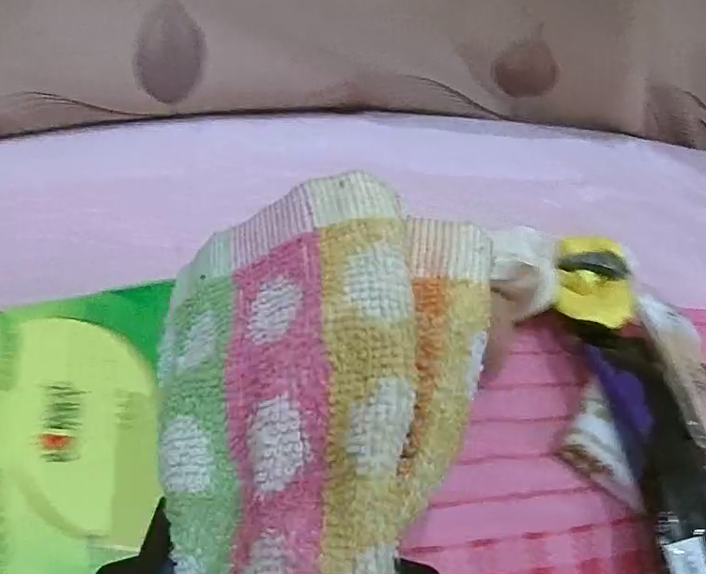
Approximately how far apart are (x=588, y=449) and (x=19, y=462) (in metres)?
0.24

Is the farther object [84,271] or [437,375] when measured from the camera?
[84,271]

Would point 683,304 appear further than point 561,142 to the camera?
No

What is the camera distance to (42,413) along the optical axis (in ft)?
0.57

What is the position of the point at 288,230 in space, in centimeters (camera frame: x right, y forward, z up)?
(-1.2, 10.6, 1.0)

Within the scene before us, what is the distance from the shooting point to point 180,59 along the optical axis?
39.8cm

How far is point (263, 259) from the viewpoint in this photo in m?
0.10

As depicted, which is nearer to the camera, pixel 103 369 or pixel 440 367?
pixel 440 367

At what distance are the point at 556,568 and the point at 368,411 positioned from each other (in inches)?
7.19

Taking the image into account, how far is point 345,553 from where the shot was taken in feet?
0.25

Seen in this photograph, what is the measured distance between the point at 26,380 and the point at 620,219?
0.39 metres

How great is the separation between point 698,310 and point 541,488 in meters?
0.19

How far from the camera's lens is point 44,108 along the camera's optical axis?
1.318 feet

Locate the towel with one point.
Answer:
[314, 454]

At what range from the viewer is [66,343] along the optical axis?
0.20 m

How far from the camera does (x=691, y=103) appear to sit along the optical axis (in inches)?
18.85

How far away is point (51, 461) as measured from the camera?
0.527 ft

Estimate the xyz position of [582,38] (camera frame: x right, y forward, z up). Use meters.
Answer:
(0.192, 0.414, 0.204)
